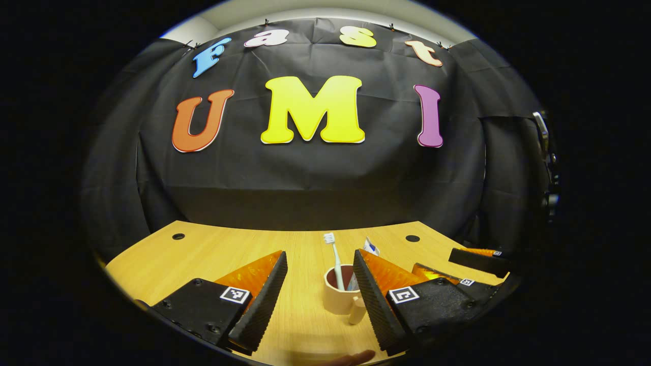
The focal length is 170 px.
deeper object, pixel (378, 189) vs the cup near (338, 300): pixel (378, 189)
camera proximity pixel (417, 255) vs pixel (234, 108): pixel (417, 255)
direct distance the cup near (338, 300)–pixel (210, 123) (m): 0.686
